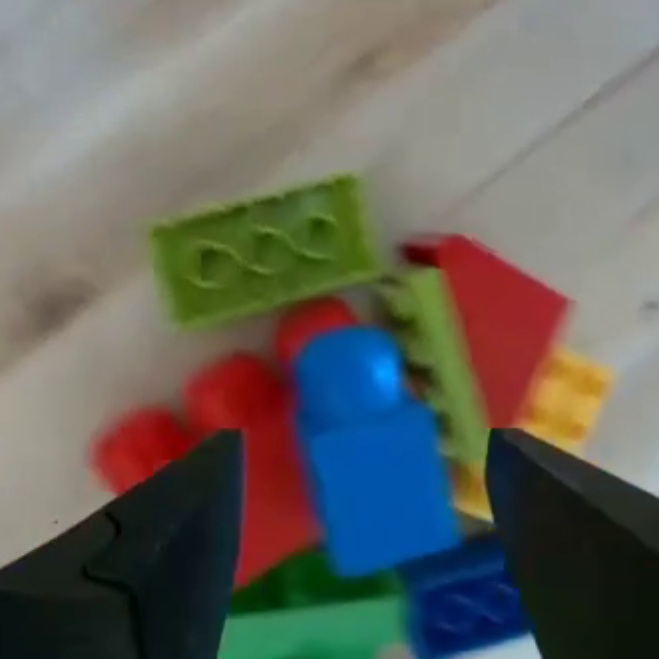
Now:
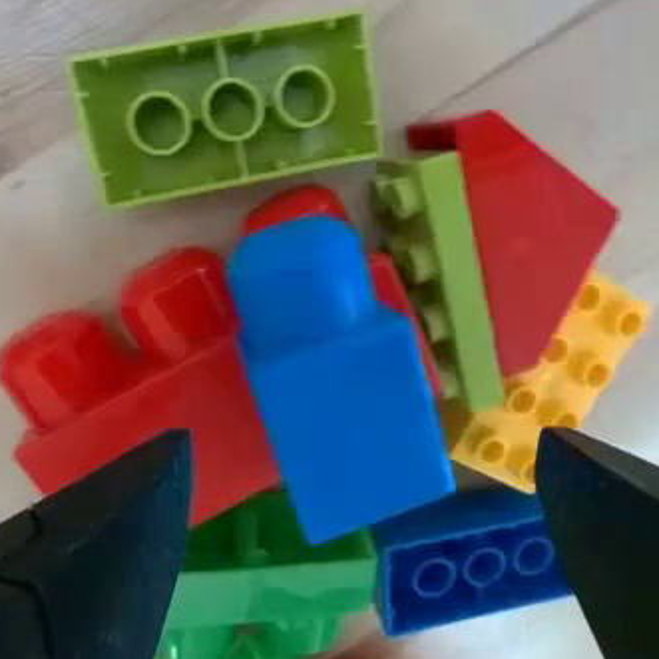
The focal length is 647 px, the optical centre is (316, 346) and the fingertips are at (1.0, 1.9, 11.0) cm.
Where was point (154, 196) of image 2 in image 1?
[209, 316]
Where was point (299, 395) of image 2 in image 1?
[330, 464]
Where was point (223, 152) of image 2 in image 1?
[263, 282]
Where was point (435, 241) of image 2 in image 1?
[429, 336]
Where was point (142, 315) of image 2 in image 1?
[204, 409]
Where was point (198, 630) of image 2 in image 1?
out of view
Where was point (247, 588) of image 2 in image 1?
[294, 627]
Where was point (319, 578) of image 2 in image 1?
[353, 616]
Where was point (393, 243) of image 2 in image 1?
[399, 338]
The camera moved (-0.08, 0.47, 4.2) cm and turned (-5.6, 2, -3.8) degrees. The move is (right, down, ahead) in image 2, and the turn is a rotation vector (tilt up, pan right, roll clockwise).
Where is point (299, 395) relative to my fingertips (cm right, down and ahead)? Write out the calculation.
Match in image 1: (330, 464)
Lens distortion: small
Corrected for the turn = (330, 464) rotated by (5.6, -2, 3.8) degrees = (302, 400)
Parallax in y = 400 - 395 = 5 px, too small to triangulate
Depth ≈ 12.0 cm
Right of the camera = (x - centre x) * depth / focal length = (299 - 316) * 12.0 / 647 = -0.3 cm
Down from the camera = (y - centre y) * depth / focal length = (395 - 346) * 12.0 / 647 = 0.9 cm
Offset = (right, down, depth) - fingertips = (-0.3, 0.9, 12.0) - (1.0, 1.9, 11.0) = (-1.3, -1.0, 1.0) cm
Is that point where the fingertips would close? maybe
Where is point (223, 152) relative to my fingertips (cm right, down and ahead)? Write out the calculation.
Match in image 1: (263, 282)
Lens distortion: small
Corrected for the turn = (263, 282) rotated by (5.6, -2, 3.8) degrees = (246, 213)
Parallax in y = 213 - 152 = 61 px
Pixels from centre = 213 - 346 = -133 px
Depth = (focal length * move down - pixels from centre * move ahead) / parallax = (647 * 0.47 - (-133) * 4.2) / 61 = (304.09 - (-558.6)) / 61 = 862.69 / 61 = 14.1 cm
Right of the camera = (x - centre x) * depth / focal length = (223 - 316) * 14.1 / 647 = -2.0 cm
Down from the camera = (y - centre y) * depth / focal length = (152 - 346) * 14.1 / 647 = -4.2 cm
Offset = (right, down, depth) - fingertips = (-2.0, -4.2, 14.1) - (1.0, 1.9, 11.0) = (-3.0, -6.1, 3.1) cm
Is that point where the fingertips would close? no
